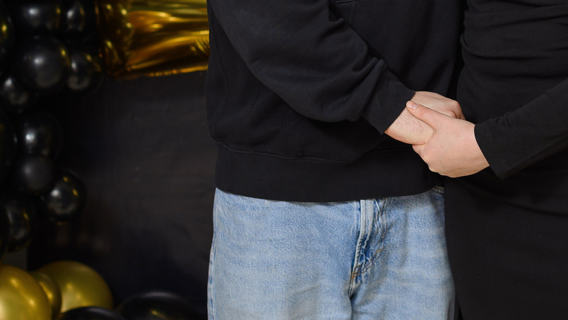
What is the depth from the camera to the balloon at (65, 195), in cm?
372.7
